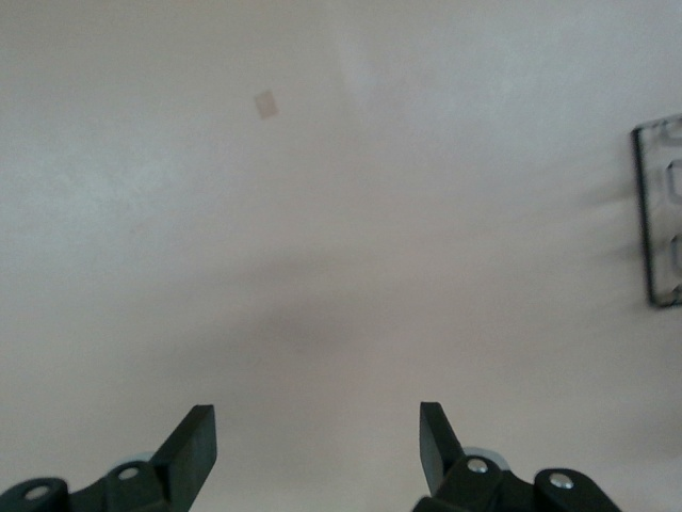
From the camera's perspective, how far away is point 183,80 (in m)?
0.51

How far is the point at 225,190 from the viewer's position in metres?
0.54

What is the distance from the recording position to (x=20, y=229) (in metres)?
0.58

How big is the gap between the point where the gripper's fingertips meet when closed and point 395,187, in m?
0.39

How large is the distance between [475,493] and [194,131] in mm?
532

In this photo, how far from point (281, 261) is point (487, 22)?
0.38 metres

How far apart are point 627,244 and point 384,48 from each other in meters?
0.38

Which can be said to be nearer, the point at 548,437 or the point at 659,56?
the point at 659,56

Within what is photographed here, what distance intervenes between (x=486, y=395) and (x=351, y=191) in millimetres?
335

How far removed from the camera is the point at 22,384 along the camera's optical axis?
2.094 feet

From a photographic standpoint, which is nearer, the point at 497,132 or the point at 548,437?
the point at 497,132

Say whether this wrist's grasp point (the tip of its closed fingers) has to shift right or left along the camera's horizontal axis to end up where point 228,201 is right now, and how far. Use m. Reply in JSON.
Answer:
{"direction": "left", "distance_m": 0.142}

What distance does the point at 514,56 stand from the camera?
473 millimetres

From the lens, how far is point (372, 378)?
1.901 ft

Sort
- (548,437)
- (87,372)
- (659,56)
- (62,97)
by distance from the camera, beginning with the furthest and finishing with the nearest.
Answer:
(87,372), (548,437), (62,97), (659,56)

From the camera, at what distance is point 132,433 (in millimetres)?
639

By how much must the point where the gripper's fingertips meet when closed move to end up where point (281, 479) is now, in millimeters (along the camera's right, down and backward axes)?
(-86, 274, -468)

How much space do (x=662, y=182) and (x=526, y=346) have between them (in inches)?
10.00

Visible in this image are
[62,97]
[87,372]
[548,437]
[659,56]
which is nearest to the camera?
[659,56]

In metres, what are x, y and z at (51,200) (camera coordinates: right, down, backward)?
(-0.405, -0.084, -0.566)

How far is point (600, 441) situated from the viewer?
1.863 ft

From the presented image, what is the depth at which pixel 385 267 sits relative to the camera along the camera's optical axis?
54.3 centimetres

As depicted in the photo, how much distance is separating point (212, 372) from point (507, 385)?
0.42 metres

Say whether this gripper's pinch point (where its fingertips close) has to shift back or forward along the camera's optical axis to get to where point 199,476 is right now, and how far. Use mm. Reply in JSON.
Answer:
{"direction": "back", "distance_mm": 25}

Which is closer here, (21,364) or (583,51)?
(583,51)

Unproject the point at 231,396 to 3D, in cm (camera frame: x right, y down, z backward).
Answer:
(-16.6, 20.0, -60.8)

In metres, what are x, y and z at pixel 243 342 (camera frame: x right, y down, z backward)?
(-0.143, 0.117, -0.587)
